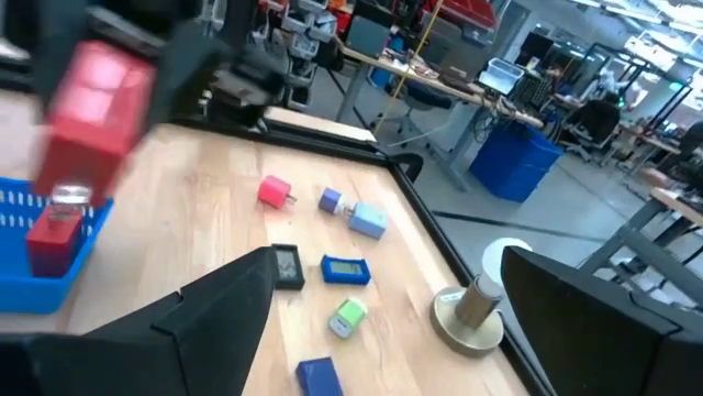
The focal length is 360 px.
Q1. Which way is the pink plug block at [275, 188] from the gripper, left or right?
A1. left

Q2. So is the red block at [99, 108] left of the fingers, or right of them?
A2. left

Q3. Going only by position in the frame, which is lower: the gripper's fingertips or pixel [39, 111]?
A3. the gripper's fingertips

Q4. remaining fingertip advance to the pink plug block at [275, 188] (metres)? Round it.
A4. 0.40

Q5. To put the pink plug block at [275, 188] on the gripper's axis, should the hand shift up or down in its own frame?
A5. down

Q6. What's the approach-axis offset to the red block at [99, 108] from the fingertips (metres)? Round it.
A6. 0.05

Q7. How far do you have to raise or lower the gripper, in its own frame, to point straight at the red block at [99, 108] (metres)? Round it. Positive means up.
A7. 0.04

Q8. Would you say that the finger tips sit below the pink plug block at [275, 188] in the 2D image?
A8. yes

